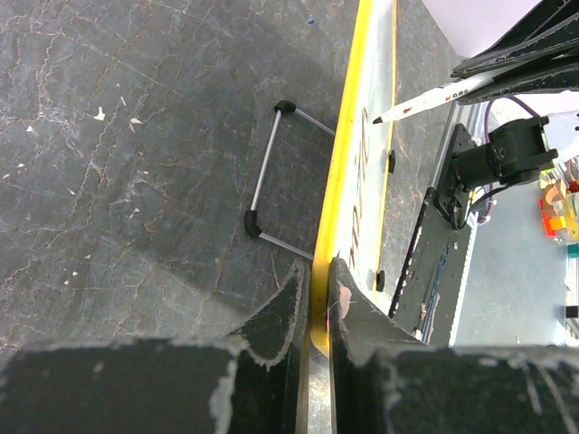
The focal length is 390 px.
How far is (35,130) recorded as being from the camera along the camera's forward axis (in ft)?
0.905

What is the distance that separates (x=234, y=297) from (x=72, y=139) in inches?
6.66

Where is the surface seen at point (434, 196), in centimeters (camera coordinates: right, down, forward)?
(21.5, -3.0, 56.0)

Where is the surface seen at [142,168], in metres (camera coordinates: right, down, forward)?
(-0.113, -0.037, 0.313)

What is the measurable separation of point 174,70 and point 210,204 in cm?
12.2

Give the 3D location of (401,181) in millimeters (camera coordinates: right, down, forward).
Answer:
(153, -49, 523)

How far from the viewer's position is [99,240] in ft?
0.933

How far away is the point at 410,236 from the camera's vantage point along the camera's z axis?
510 millimetres

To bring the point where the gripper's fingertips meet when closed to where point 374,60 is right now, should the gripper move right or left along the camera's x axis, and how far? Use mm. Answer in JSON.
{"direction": "right", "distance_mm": 34}

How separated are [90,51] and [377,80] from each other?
8.74 inches

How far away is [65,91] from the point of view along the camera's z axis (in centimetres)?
29.3

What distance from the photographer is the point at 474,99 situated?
8.61 inches

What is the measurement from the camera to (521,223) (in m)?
0.748

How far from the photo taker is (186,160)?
13.28 inches

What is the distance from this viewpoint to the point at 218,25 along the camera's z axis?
0.389 meters

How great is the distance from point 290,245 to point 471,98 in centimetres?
21.6

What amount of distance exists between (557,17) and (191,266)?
11.59 inches

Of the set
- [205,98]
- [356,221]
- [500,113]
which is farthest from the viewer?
[500,113]

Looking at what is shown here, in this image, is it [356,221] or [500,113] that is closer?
[356,221]

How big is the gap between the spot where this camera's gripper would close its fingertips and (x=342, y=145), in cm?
5.1

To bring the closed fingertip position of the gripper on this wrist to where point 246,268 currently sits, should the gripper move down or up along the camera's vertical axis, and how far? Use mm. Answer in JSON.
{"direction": "down", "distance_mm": 27}

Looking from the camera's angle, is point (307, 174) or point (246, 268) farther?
point (307, 174)

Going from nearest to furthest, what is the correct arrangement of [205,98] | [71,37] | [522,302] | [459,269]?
[71,37], [205,98], [459,269], [522,302]

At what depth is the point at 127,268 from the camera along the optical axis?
0.954ft

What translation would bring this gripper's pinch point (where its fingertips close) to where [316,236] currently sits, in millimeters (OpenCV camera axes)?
(17, 1, 257)

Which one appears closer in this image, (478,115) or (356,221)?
(356,221)

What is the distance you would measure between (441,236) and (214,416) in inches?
22.21
